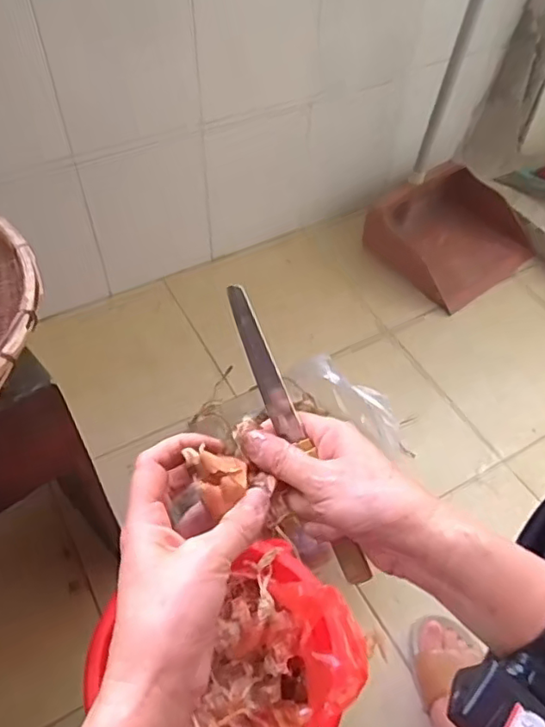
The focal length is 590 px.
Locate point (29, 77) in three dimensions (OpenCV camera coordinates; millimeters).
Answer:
(-304, -359, 753)

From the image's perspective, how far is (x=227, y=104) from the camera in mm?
905

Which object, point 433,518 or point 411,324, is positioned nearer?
point 433,518

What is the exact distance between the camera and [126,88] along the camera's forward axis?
83.0 centimetres

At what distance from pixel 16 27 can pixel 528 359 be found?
0.871 metres

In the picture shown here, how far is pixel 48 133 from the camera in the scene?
31.96 inches

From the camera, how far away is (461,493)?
86.6 centimetres

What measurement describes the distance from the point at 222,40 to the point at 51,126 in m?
0.265

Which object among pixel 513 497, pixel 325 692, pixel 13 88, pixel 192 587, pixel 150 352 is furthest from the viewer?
pixel 150 352

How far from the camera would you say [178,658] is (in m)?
0.266

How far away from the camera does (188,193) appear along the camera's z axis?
0.994 metres

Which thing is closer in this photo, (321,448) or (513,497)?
(321,448)

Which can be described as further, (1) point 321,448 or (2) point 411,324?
(2) point 411,324

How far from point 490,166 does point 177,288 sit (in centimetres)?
74.6

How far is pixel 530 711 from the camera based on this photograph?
0.907 feet

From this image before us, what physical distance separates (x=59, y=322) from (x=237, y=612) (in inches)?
24.31

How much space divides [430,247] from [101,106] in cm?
67.2

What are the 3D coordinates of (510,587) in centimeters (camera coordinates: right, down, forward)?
(11.9, 11.2, 29.1)

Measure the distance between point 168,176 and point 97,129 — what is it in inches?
5.48

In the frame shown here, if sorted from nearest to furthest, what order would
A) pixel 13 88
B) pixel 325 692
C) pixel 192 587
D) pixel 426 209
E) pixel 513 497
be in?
pixel 192 587
pixel 325 692
pixel 13 88
pixel 513 497
pixel 426 209

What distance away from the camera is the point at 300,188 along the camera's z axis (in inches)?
44.96

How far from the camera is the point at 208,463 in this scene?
332 millimetres

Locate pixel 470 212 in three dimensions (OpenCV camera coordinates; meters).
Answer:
(0.396, -0.302, 1.177)
